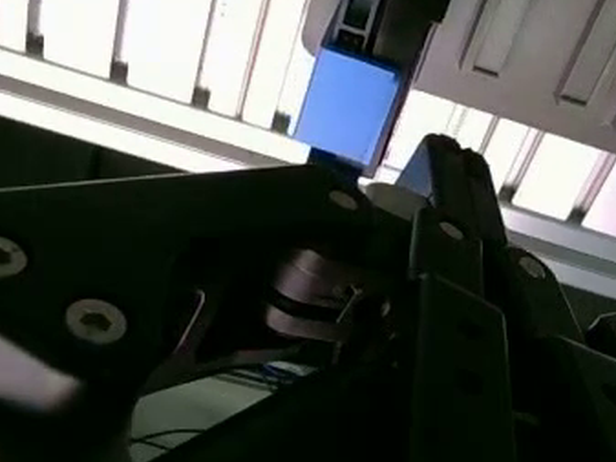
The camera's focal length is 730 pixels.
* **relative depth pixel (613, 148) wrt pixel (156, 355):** 254 mm
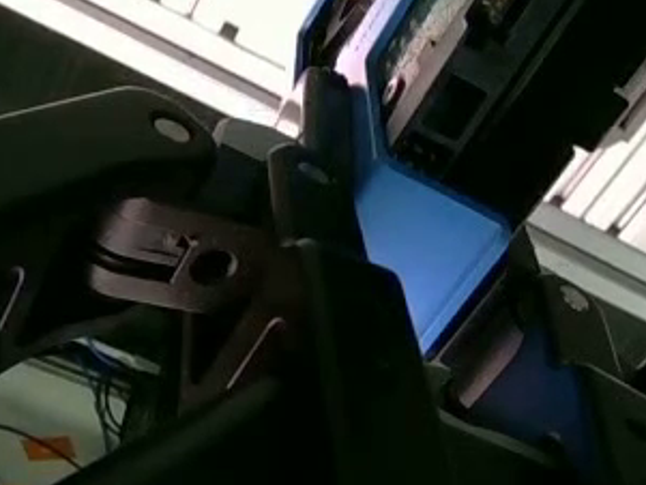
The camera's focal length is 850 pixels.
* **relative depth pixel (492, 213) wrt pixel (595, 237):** -343 mm
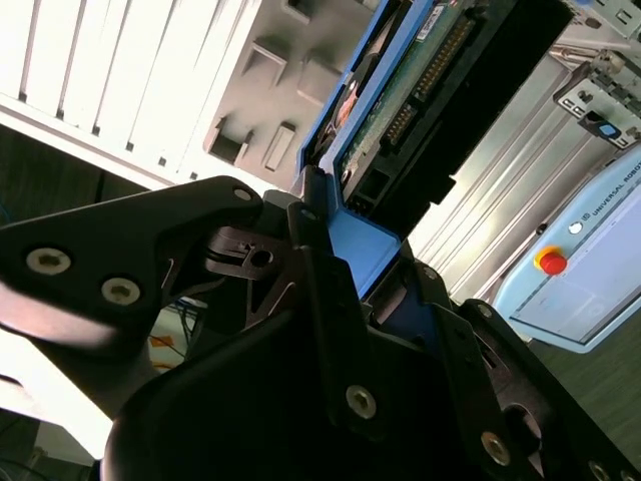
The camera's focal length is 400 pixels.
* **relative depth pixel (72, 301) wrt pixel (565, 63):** -346 mm
